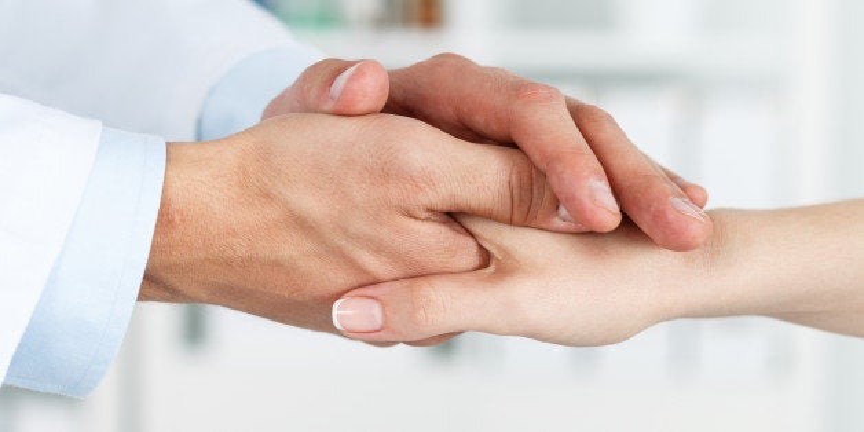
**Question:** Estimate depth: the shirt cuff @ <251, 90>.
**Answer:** 69.2 cm

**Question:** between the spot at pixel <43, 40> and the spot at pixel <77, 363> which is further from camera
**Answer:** the spot at pixel <43, 40>

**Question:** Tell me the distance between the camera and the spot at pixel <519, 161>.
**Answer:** 59.0 cm

